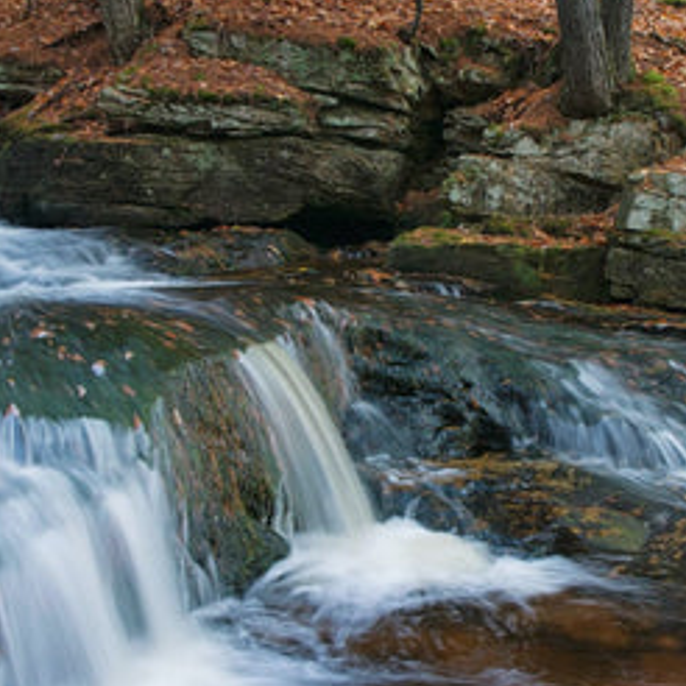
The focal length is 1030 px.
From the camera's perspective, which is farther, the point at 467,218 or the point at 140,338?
the point at 467,218

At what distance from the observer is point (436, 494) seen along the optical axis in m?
7.09

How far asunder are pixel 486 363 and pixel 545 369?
0.52m

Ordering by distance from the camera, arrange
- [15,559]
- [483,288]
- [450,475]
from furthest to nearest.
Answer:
[483,288], [450,475], [15,559]

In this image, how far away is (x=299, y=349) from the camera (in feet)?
26.3

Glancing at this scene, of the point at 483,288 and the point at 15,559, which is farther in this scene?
the point at 483,288

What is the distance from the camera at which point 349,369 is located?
8.24m

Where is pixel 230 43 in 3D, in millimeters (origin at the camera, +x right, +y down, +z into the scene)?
(-1346, -3577, 13094)

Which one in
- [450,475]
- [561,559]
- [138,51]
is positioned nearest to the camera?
[561,559]

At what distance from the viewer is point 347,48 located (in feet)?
42.6

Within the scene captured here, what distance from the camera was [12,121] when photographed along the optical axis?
1295cm

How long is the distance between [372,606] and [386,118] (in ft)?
26.9

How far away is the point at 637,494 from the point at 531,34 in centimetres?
831

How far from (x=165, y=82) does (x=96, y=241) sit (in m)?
2.24

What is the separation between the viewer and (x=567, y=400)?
8.41 metres

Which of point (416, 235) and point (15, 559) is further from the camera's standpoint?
point (416, 235)

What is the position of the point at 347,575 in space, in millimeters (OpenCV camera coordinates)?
(29, 1433, 6209)

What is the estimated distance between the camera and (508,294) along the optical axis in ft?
36.5

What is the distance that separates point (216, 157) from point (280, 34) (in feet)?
6.53

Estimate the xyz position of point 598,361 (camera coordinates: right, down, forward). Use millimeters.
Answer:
(2240, 174, 8989)

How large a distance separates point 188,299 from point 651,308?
5.06m

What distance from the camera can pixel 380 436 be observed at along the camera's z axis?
26.0 feet

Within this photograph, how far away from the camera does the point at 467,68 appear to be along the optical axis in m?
13.5
